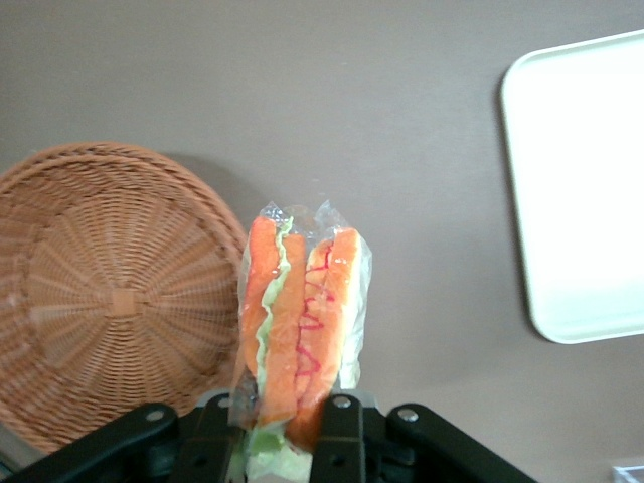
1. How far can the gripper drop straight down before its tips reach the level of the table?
I'd estimate 8.5 inches.
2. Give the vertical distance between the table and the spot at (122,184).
It's 1.0 inches up.
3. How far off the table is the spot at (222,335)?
Its height is 0.6 inches.
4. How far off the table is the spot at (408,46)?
Its height is 0.0 inches.
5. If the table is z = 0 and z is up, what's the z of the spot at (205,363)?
Its height is 0.6 inches.
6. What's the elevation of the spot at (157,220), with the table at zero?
It's 0.7 inches up.
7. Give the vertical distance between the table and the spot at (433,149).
Its height is 0.0 inches.
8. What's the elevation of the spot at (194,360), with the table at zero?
Its height is 0.6 inches.
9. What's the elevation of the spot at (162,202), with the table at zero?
It's 0.8 inches up.
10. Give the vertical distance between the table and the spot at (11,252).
Its height is 1.0 inches.
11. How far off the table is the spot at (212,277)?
It's 0.7 inches up.
